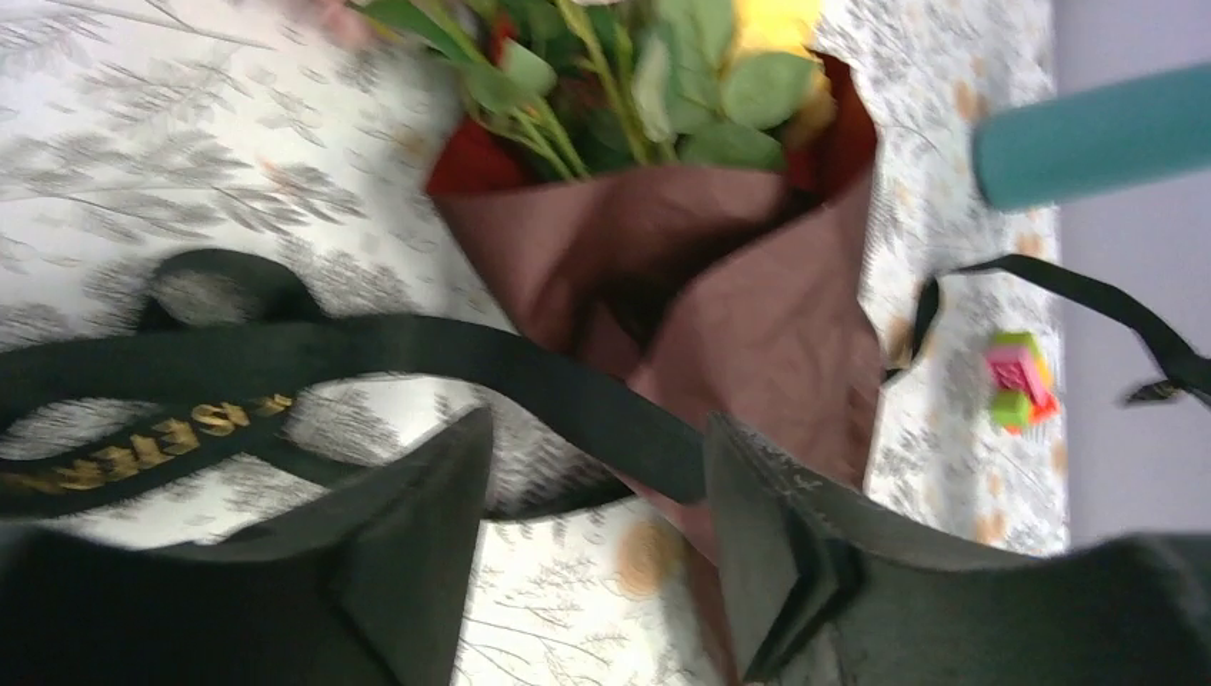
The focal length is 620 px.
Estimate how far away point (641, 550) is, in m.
0.316
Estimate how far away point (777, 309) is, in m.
0.250
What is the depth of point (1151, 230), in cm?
66.0
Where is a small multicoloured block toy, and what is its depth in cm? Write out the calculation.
Location: (1023, 400)
Edge pixels: (1010, 333), (1027, 424)
Span in pixels = √((1027 − 1010)² + (424 − 333)²) = 93 px
Actual span ≈ 8.7 cm
Depth = focal length × actual span ÷ span in pixels = 620 × 8.7 ÷ 93 = 58.0 cm
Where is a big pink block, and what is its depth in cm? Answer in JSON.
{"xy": [1011, 358], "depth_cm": 56.1}
